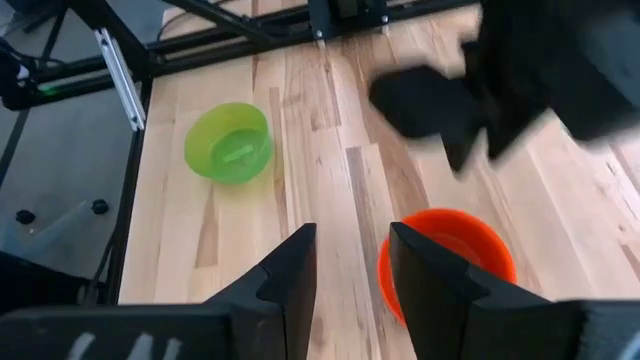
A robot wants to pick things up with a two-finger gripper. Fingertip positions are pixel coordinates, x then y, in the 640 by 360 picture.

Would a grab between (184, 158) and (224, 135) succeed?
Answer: No

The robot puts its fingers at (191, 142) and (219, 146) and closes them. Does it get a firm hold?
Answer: Yes

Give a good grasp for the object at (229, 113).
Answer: [[188, 181], [221, 159]]

